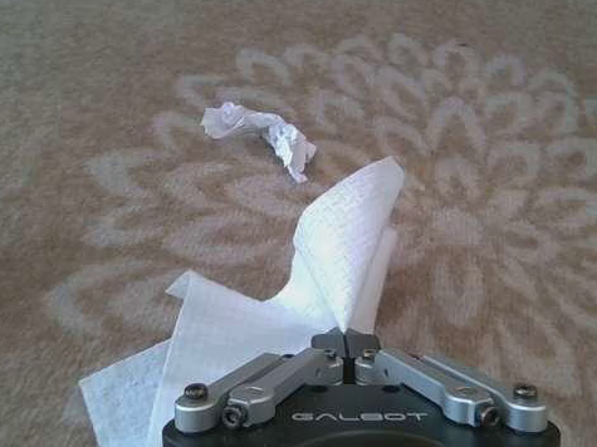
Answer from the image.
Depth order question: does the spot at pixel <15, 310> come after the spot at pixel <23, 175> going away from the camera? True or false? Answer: false
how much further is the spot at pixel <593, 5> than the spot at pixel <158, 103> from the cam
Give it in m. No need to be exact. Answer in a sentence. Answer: The depth of the spot at pixel <593, 5> exceeds that of the spot at pixel <158, 103> by 0.15 meters.
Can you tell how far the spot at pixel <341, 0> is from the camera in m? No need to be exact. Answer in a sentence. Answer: In this image, the depth of the spot at pixel <341, 0> is roughly 0.47 meters.
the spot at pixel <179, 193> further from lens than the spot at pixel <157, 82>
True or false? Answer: false
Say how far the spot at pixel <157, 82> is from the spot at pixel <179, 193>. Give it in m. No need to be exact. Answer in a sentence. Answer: From the spot at pixel <157, 82> to the spot at pixel <179, 193> it is 0.12 meters.
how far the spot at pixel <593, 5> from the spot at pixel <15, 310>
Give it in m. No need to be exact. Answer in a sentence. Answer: The distance from the spot at pixel <593, 5> to the spot at pixel <15, 310> is 0.59 meters.
